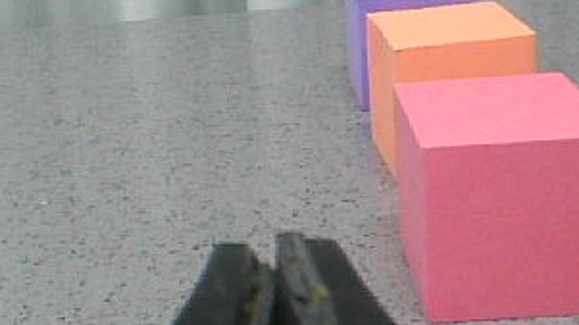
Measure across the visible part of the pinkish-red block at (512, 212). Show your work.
Physical size ≈ 8.3 cm
Endpoints: (506, 75), (517, 317)
Apparent size = √((517 - 506)² + (317 - 75)²) = 242 px
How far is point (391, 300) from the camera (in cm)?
31.5
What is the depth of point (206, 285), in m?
0.11
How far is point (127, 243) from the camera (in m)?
0.37
